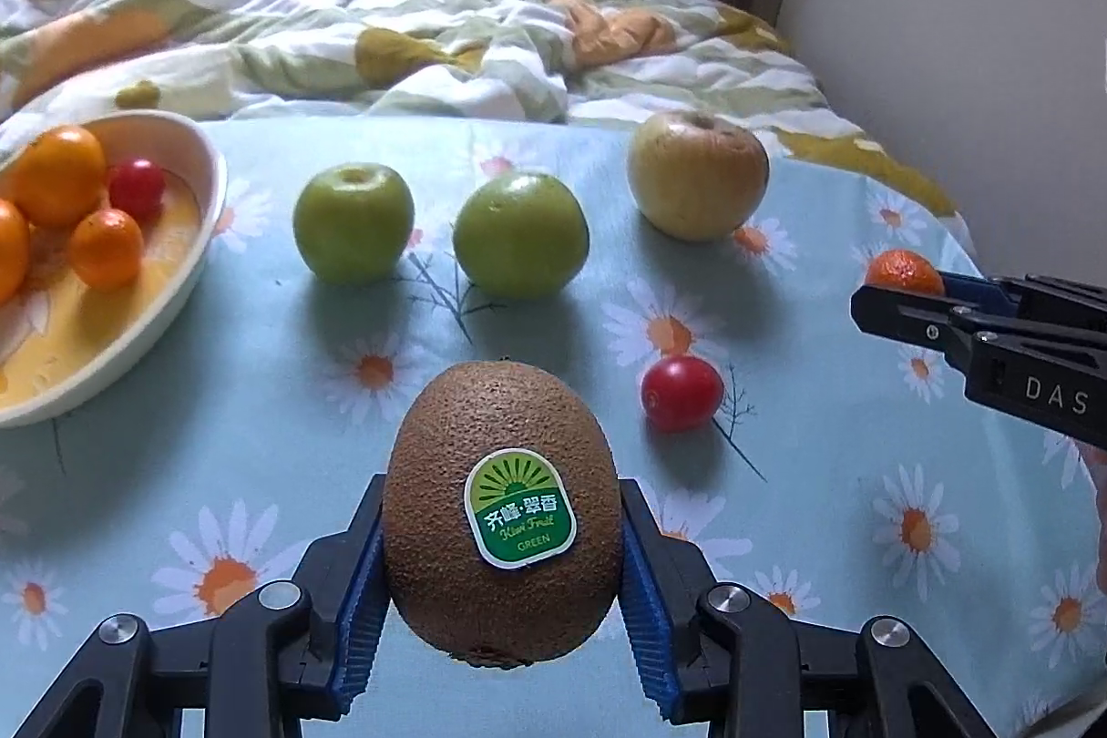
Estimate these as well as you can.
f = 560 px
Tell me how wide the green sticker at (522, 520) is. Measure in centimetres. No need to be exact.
~2 cm.
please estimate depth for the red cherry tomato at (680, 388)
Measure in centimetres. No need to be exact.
~20 cm.
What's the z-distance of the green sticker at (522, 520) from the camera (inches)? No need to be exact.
~4 in.
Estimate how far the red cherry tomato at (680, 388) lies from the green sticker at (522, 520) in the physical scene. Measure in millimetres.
~129 mm.
